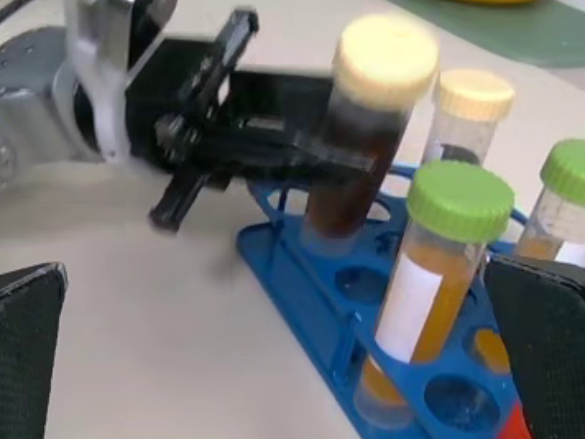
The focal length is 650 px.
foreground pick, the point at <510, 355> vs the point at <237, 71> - The point at <510, 355>.
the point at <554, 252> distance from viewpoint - 0.261 meters.
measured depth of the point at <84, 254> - 0.347 meters.
